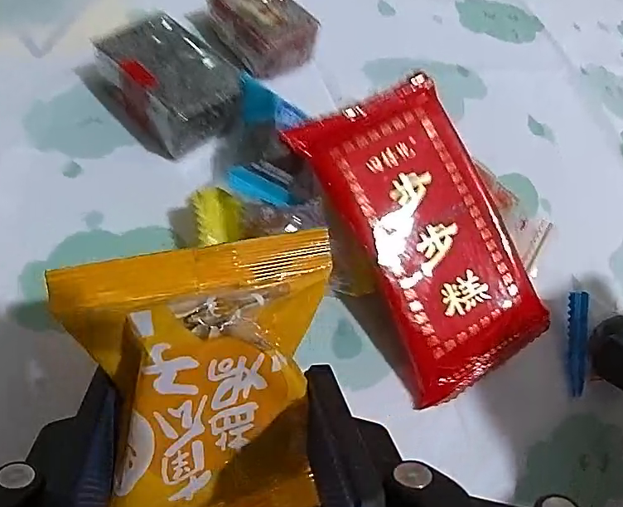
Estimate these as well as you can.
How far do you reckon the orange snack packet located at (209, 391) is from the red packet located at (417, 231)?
97 mm.
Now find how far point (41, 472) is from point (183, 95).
143 mm.
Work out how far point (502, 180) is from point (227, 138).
128 mm.
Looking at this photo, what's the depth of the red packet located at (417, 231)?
170 mm.
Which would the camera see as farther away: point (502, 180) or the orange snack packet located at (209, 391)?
Point (502, 180).
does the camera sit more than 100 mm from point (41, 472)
No.
